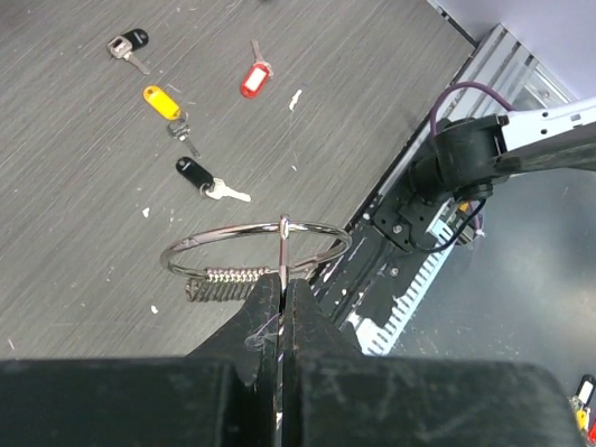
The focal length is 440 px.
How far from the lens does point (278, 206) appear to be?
1.746 feet

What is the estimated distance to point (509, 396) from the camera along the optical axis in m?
0.033

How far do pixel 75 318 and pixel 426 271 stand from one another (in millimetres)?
420

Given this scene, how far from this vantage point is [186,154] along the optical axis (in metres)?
0.508

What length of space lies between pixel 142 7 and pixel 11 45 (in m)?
0.152

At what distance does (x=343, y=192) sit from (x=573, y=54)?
436mm

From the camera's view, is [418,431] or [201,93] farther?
[201,93]

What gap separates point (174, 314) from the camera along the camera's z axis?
47.1 cm

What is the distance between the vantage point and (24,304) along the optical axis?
427mm

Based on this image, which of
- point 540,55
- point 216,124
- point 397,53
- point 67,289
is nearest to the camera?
point 67,289

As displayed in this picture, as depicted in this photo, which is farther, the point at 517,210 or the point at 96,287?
the point at 517,210

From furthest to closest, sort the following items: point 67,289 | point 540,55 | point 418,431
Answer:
point 540,55 > point 67,289 > point 418,431

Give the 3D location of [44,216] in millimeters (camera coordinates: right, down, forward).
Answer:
(-264, -7, 448)

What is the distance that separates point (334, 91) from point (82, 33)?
311 millimetres

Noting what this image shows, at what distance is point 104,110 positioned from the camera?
488 millimetres

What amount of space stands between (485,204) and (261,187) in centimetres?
32.7

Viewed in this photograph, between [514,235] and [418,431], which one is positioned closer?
[418,431]

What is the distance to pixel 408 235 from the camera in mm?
573

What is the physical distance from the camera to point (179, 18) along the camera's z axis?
537mm

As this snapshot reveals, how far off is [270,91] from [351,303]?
28.3 centimetres

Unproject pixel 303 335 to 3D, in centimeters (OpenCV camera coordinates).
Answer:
(0.1, 2.3, 9.1)

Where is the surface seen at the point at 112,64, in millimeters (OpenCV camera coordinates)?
(-213, -183, 500)

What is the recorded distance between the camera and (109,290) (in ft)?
1.491
